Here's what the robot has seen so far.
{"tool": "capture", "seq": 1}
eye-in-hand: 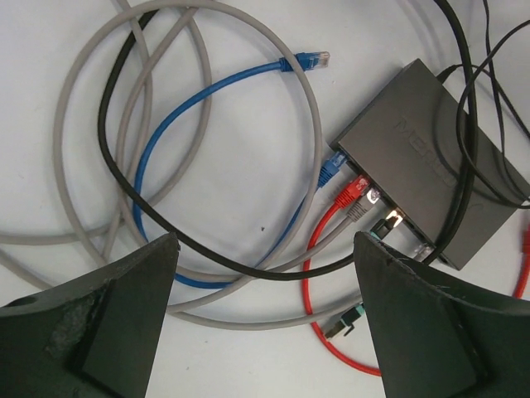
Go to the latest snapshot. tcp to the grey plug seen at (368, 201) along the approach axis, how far Around 95 millimeters to go.
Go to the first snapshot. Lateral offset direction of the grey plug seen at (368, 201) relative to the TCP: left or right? Right, as far as I can tell.
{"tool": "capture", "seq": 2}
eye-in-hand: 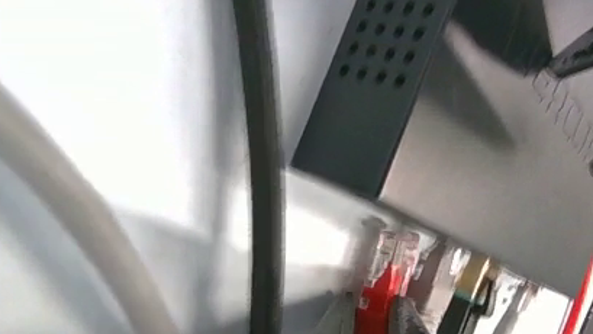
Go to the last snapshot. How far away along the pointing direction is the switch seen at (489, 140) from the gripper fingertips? About 28 millimeters, forward only.
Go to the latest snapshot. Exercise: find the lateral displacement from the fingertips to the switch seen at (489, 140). Something like 30 millimeters right.
